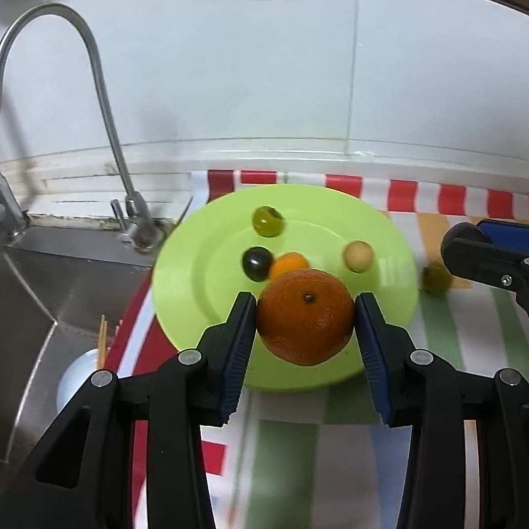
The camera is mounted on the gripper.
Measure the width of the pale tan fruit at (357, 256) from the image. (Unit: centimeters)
2.8cm
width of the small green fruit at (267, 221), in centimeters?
3.0cm
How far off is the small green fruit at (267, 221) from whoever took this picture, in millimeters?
278mm
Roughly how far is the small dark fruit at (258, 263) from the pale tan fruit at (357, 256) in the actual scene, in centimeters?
8.1cm
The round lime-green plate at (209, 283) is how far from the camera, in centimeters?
24.5cm
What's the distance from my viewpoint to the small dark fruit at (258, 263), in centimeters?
23.9cm
